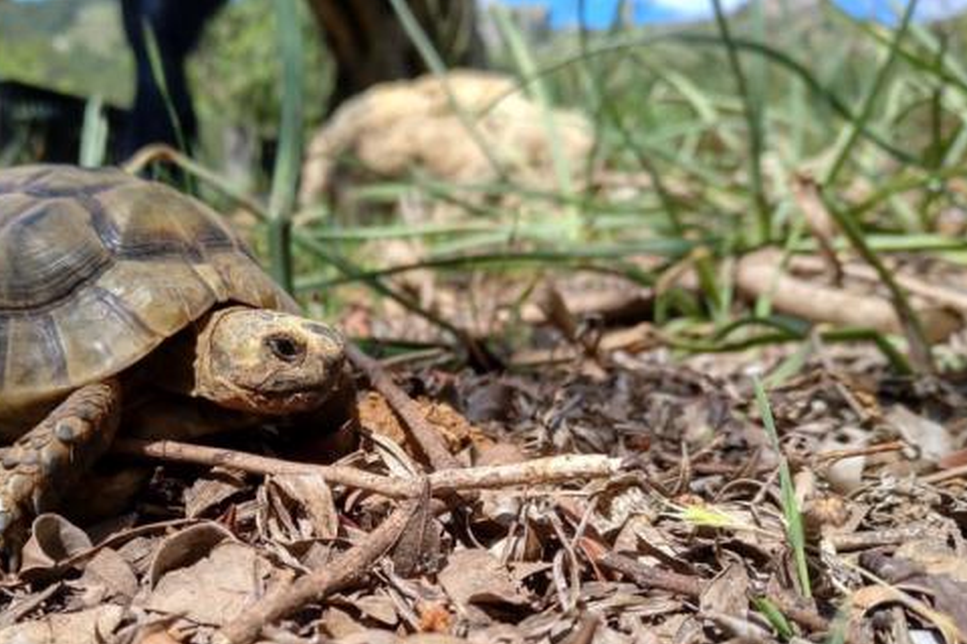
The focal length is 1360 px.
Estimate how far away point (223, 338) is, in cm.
41.0
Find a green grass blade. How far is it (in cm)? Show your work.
Location: (786, 495)
Opposite edges: (760, 380), (808, 596)
Span in the image = √((808 − 760)² + (596 − 380)²) = 221 px
Physical span ≈ 5.5 cm
Distance = focal length × physical span ÷ span in the image = 1360 × 5.5 ÷ 221 = 33.8 cm
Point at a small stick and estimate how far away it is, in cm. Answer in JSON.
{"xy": [233, 459], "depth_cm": 38.7}
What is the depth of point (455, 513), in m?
0.376
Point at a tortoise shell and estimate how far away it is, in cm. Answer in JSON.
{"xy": [37, 295], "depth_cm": 41.2}
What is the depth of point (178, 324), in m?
0.408
